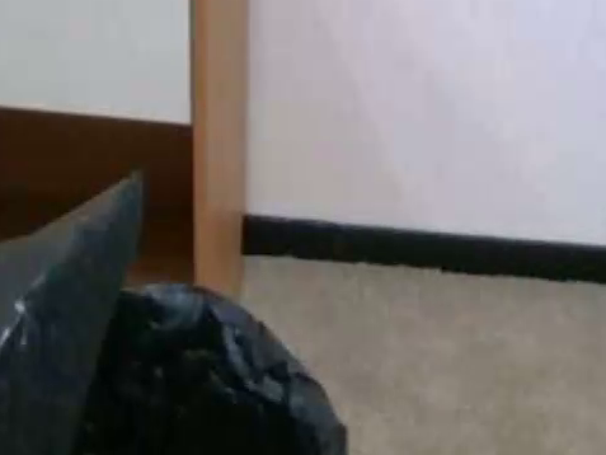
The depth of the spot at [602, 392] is 0.790 meters.
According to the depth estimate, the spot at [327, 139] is 0.925 meters from the camera.
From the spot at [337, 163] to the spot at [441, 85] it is 0.176 meters.
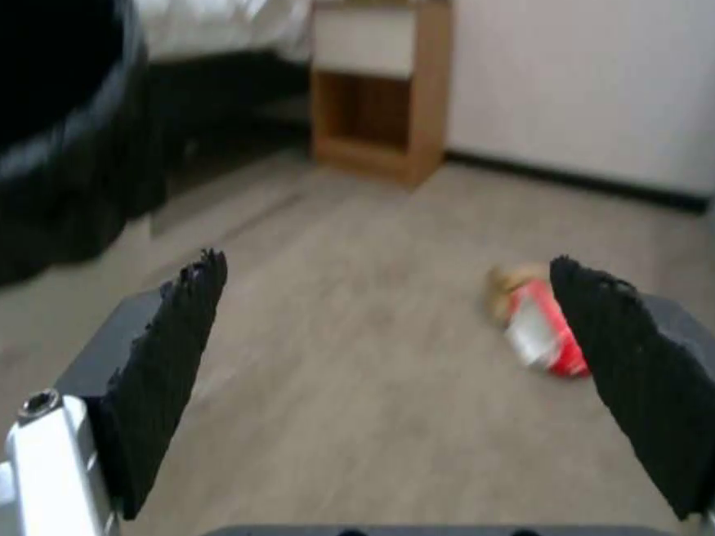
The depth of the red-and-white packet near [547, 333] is 0.693 meters.
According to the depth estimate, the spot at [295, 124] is 1.932 meters from the camera.
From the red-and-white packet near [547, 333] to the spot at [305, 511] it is 0.465 meters.
